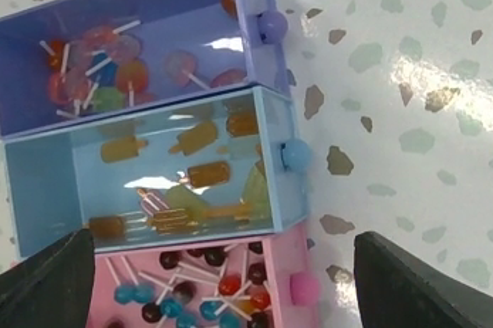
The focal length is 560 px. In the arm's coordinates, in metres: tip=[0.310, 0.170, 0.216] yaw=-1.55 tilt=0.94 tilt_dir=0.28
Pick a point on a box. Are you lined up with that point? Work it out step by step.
Box: pixel (287, 152)
Where the gripper would land if lowered vertically: (339, 208)
Gap right in the picture ≈ -0.021 m
Gap up in the picture ≈ 0.032 m
Picture right, in the arm's axes = (cos(yaw), sin(yaw)) = (cos(-1.55), sin(-1.55)) = (0.021, -1.000)
Picture up, in the arm's axes = (-sin(yaw), cos(yaw)) = (1.000, 0.021)
Move = gap right × picture right + gap up × picture up = -0.021 × (0.021, -1.000) + 0.032 × (1.000, 0.021) = (0.032, 0.022) m
New position = tip + move = (0.310, 0.170) + (0.032, 0.022) = (0.342, 0.192) m
Distance to move = √(0.032² + 0.022²) = 0.039 m
Lined up (within 0.02 m)? 0.039 ≥ 0.02, so no
